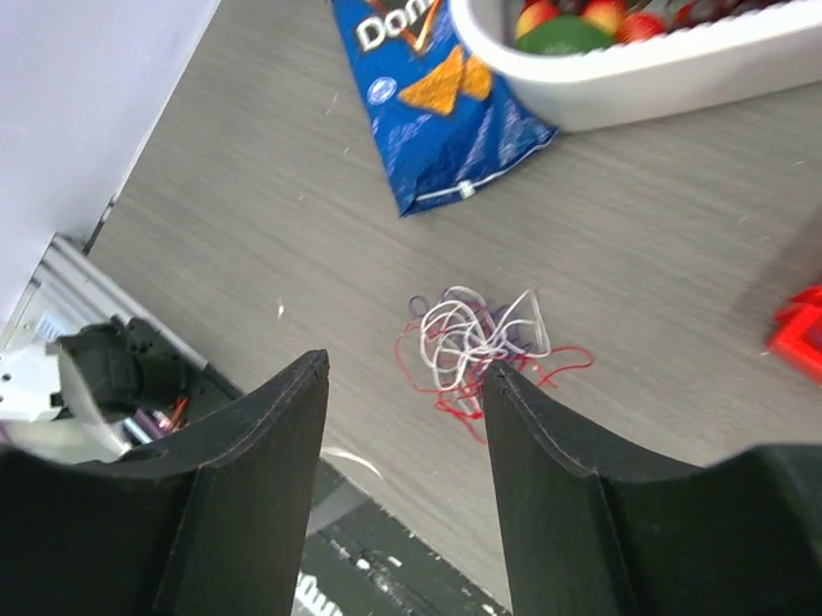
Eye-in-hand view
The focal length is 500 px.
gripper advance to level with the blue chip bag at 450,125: 348 millimeters.
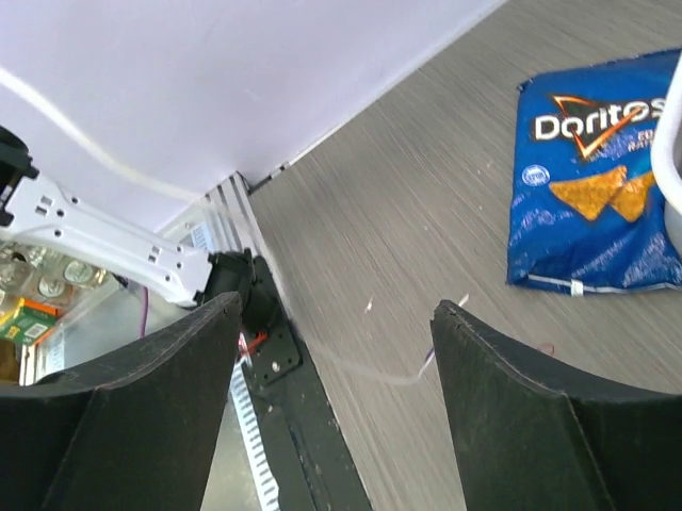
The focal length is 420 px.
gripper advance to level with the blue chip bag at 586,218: 222 millimeters.
